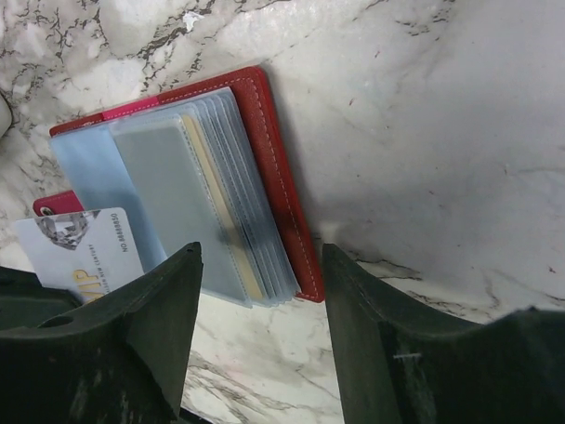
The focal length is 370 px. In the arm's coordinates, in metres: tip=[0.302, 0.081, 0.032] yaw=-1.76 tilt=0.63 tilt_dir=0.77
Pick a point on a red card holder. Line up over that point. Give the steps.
Red card holder: at (248, 84)
Where the gripper would land: (262, 250)
Error right in the image ≈ -0.009 m
Error up in the image ≈ 0.063 m
Image right, in the arm's axes = (cos(yaw), sin(yaw)) = (cos(-1.76), sin(-1.76)) = (-0.188, -0.982)
Image up, in the arm's axes = (-sin(yaw), cos(yaw)) = (0.982, -0.188)
Move = error right × image right + error up × image up = -0.009 × (-0.188, -0.982) + 0.063 × (0.982, -0.188) = (0.064, -0.003) m
Goal = tip + move = (0.302, 0.081) + (0.064, -0.003) = (0.366, 0.078) m
Length of the move = √(0.064² + (-0.003)²) = 0.064 m
Lined up before the move (within 0.02 m)? 0.064 ≥ 0.02, so no
